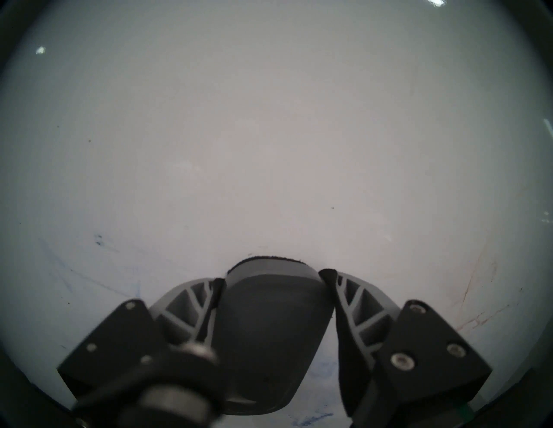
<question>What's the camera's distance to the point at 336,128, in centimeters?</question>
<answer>Its depth is about 9.6 centimeters.</answer>
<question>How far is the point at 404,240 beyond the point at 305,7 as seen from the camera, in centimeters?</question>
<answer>Estimated 4.2 centimeters.</answer>
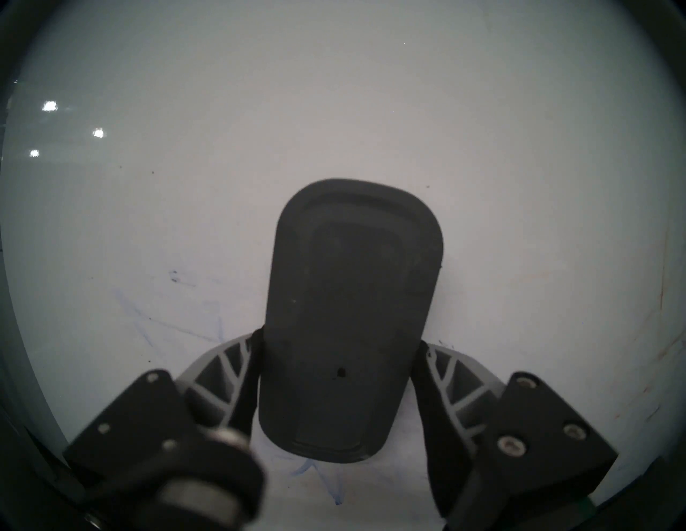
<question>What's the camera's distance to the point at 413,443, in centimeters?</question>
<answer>Its depth is about 13.1 centimeters.</answer>
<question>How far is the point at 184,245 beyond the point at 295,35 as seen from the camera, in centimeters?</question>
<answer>Estimated 2.5 centimeters.</answer>
